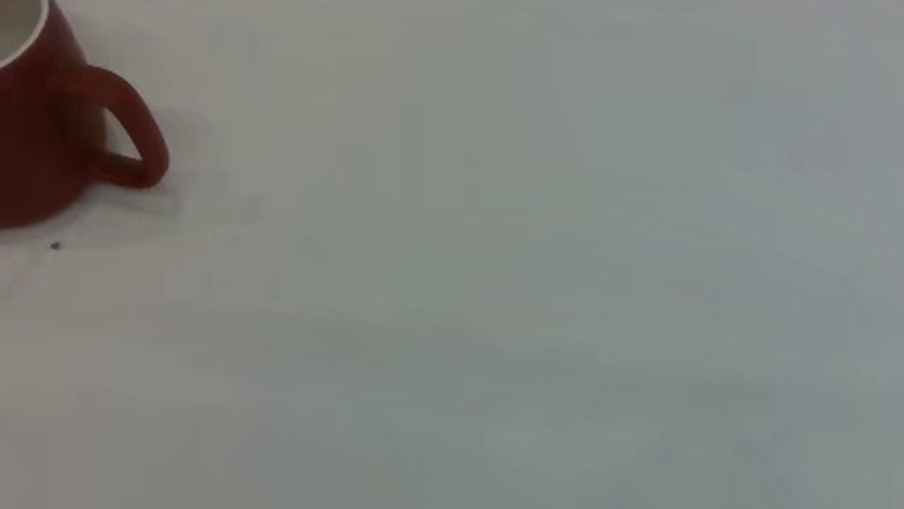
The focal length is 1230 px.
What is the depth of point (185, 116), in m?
0.59
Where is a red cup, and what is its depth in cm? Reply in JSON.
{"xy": [25, 114], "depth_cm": 50.4}
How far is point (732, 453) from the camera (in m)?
0.54
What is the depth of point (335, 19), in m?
0.64
